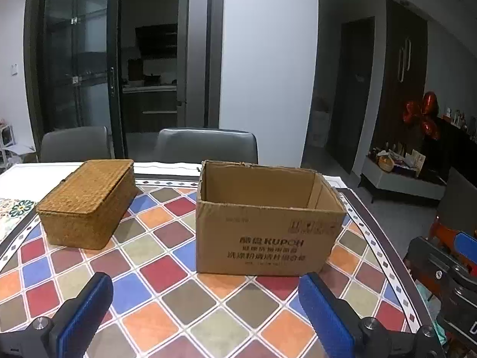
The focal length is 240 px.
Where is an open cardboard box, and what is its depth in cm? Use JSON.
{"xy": [266, 233], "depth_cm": 34.0}
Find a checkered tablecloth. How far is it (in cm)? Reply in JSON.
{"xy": [193, 331], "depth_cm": 31.1}
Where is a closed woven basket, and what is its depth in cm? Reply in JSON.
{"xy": [88, 203], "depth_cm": 41.8}
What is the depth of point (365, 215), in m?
0.56
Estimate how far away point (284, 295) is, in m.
0.36
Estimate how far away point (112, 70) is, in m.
1.35
